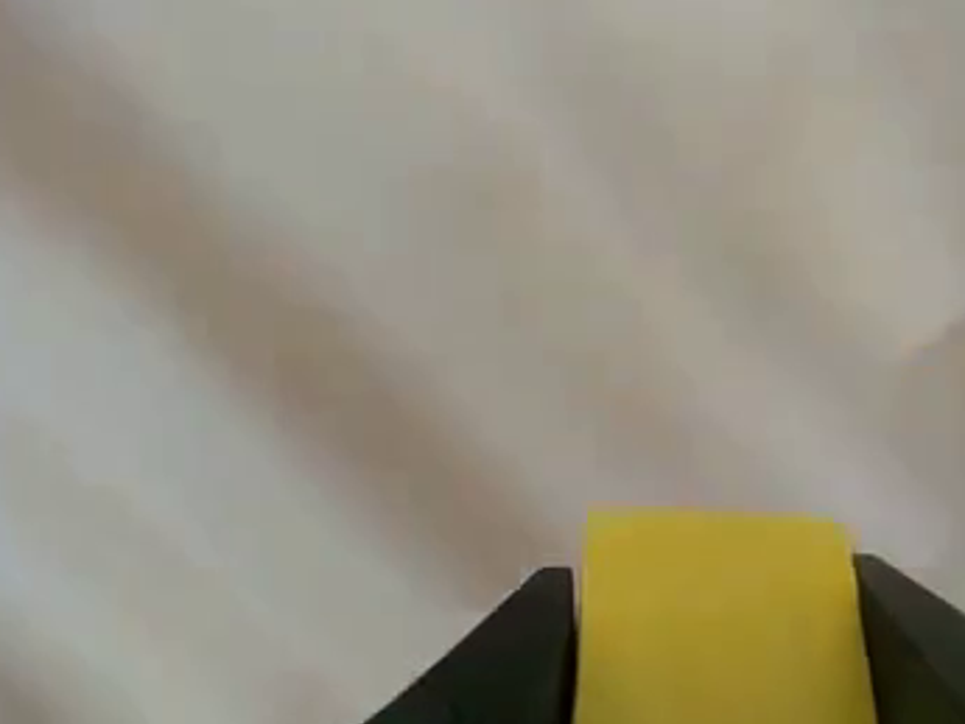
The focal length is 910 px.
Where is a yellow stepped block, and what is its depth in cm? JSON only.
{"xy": [720, 663], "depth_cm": 8.9}
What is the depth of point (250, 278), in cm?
21.5
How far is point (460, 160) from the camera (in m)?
0.21
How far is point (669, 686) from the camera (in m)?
0.09
